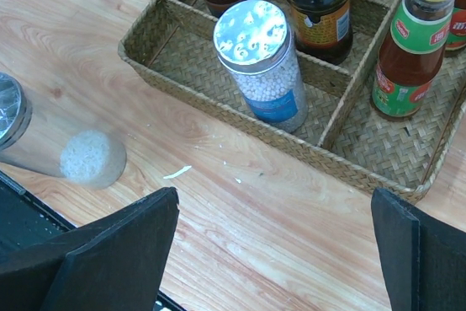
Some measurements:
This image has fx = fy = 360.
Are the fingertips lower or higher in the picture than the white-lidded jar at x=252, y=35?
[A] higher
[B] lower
[B]
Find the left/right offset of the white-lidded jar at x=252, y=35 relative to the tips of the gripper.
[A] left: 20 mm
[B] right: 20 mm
[A]
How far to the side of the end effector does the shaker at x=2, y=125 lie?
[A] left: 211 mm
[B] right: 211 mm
[A]
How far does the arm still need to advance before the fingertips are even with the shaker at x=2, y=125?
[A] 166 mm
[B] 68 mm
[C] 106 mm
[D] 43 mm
[C]
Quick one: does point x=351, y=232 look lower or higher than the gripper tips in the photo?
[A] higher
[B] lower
[B]
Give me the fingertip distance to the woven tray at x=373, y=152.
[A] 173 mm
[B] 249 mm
[B]
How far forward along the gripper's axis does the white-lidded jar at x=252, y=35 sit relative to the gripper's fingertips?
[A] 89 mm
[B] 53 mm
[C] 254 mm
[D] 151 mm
[D]
